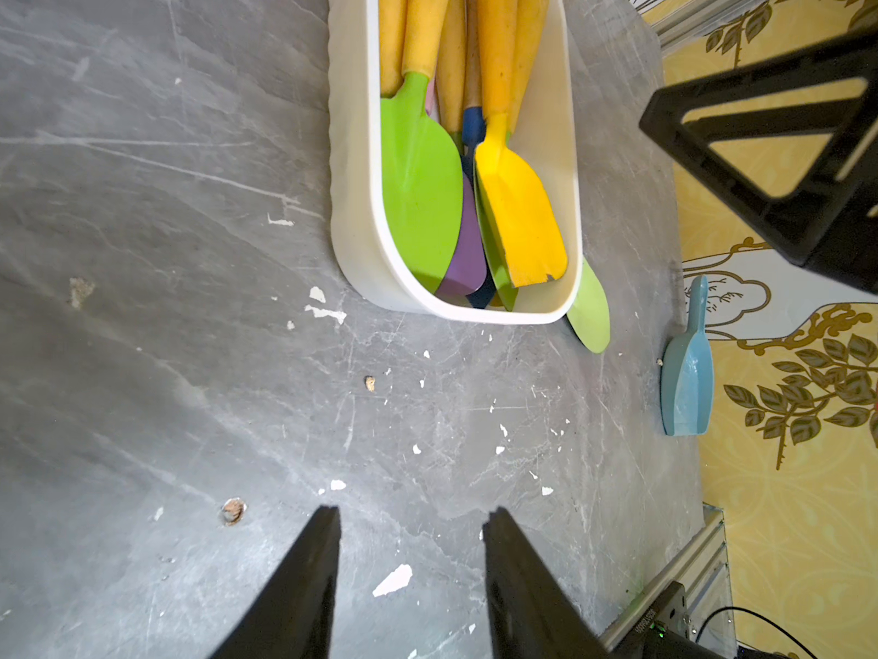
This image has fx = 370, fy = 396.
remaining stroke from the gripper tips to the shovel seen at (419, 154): 0.159 metres.
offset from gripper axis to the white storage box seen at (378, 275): Left 0.011 metres and up 0.030 metres.
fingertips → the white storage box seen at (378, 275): 0.099 metres.
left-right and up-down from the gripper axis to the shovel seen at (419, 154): Right 0.009 metres and up 0.073 metres.
